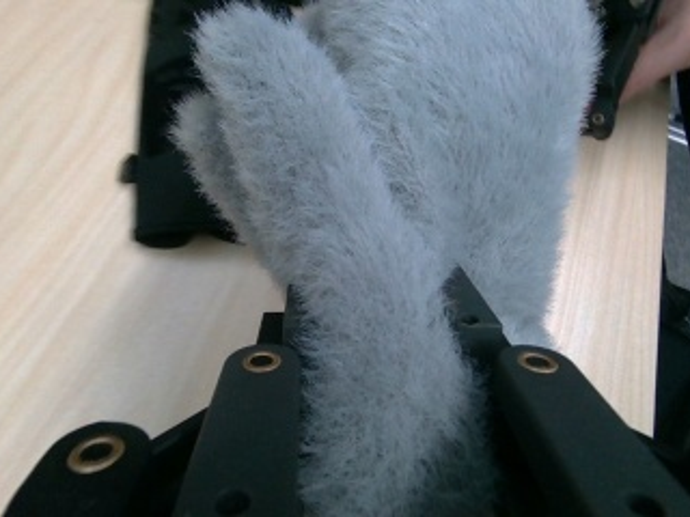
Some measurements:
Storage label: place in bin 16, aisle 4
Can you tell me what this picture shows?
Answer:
A fluffy grey item, possibly a soft toy, is held between the black jaws of a gripper above a light wooden table, with other black equipment nearby.
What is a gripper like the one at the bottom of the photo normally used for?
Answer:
Grasping and moving objects
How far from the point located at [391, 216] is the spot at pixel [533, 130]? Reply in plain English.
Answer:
Straight-line distance, the spot at pixel [533, 130] to the point located at [391, 216]: 5.3 cm.
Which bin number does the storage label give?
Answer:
Bin 16
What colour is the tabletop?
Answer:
Light wood, or beige
